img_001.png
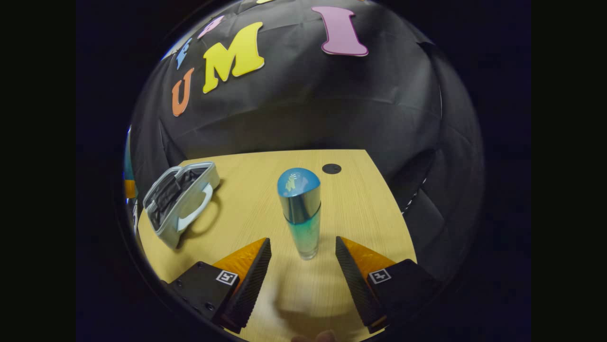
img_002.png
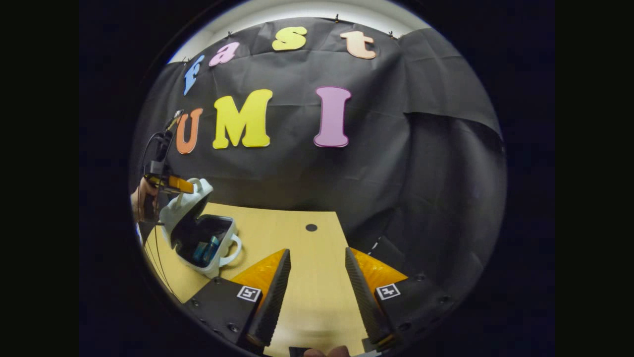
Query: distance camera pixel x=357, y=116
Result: 711 millimeters
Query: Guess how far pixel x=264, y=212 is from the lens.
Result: 827 millimeters
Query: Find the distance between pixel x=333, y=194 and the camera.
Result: 880 millimeters
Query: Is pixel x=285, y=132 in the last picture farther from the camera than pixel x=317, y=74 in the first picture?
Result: yes
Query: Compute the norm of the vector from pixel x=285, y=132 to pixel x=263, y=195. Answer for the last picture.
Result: 389 millimeters
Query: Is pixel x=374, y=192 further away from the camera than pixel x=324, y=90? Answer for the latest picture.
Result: yes
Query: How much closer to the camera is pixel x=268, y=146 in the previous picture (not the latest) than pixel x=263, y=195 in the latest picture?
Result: 188 millimeters
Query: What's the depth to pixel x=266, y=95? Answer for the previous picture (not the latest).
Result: 517 millimeters
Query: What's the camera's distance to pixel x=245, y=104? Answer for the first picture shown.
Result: 545 millimeters
